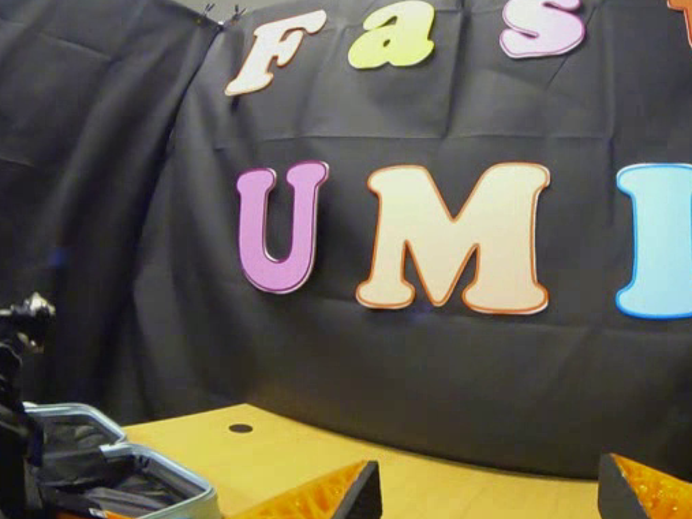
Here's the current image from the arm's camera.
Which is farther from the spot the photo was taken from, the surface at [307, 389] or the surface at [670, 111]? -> surface at [307, 389]
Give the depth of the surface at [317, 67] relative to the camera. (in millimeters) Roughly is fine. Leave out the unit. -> 269
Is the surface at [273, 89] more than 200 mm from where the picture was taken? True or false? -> True
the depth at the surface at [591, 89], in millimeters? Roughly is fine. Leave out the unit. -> 175
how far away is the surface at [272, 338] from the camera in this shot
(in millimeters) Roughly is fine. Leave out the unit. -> 291
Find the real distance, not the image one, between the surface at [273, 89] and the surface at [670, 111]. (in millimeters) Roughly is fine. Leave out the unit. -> 247
